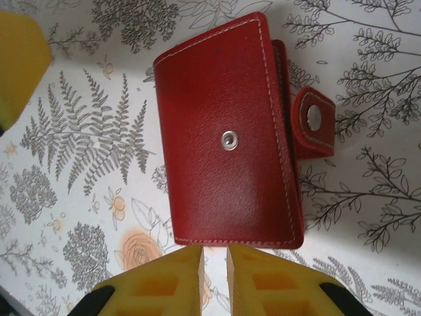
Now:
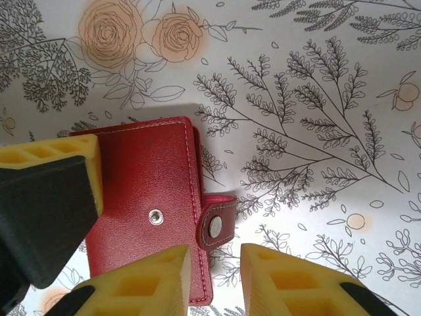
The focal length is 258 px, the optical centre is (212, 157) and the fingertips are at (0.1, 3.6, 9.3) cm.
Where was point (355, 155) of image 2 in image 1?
out of view
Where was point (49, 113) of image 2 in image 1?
[140, 53]
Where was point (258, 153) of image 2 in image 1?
[360, 59]
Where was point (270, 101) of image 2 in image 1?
out of view
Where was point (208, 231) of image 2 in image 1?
[305, 120]
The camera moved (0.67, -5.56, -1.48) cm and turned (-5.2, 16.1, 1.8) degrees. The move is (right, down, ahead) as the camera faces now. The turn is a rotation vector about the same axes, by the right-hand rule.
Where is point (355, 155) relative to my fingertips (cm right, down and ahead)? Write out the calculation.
In image 1: out of view, so can't triangulate
Estimated depth ≈ 13.2 cm
Right of the camera = (x − centre x) × depth / focal length = (355 − 212) × 13.2 / 258 = 7.3 cm
Down from the camera = (y − centre y) × depth / focal length = (155 − 157) × 13.2 / 258 = -0.1 cm
Offset = (right, down, depth) − fingertips = (7.3, -0.1, 13.2) − (0.1, 3.6, 9.3) = (7.2, -3.7, 3.9) cm
Would the fingertips close on that exact spot? no
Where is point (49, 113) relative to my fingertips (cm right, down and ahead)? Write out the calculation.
In image 1: (140, 53)
Lens distortion: small
Corrected for the turn = (140, 53) rotated by (5.2, -16.1, -1.8) degrees = (42, 12)
Shift in y = 12 − 113 = -101 px
Pixels from centre = 12 − 157 = -145 px
Depth = (focal length × move down − pixels from centre × move ahead) / shift = (258 × (-5.56) − (-145) × (-1.48)) / (-101) = (-1434.48 − 214.6) / (-101) = -1649.08 / (-101) = 16.3 cm
Right of the camera ≈ -10.5 cm
Down from the camera ≈ -2.8 cm
Offset = (right, down, depth) − fingertips = (-10.5, -2.8, 16.3) − (0.1, 3.6, 9.3) = (-10.6, -6.4, 7.0) cm
Would the fingertips close on that exact spot? no
